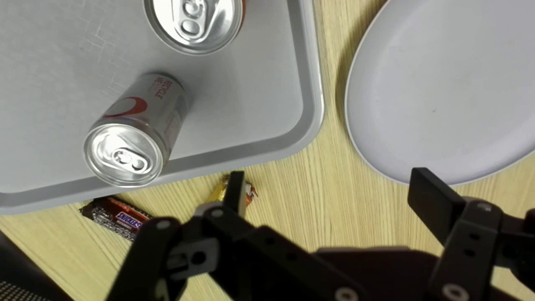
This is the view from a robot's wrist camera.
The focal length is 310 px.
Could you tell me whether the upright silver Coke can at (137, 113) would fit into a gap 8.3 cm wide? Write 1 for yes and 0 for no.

1

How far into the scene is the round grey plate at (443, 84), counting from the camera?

31.6 cm

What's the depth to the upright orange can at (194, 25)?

17.7 cm

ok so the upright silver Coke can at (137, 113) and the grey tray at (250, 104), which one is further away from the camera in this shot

The grey tray

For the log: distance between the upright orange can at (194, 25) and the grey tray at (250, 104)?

14.2 cm

